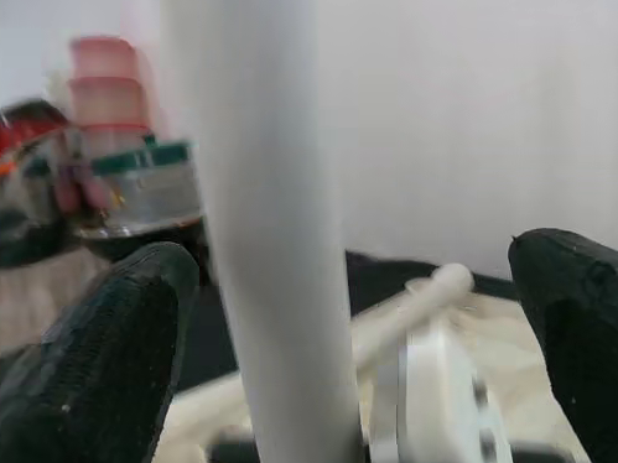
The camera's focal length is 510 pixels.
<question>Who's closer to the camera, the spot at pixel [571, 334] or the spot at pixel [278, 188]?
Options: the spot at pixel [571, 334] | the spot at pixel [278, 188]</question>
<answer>the spot at pixel [571, 334]</answer>
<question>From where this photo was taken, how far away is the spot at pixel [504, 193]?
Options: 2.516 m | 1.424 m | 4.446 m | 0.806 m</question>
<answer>0.806 m</answer>
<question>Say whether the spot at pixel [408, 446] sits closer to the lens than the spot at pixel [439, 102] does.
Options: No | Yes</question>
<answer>Yes</answer>
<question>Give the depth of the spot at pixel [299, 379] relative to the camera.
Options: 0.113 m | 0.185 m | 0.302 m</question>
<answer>0.113 m</answer>
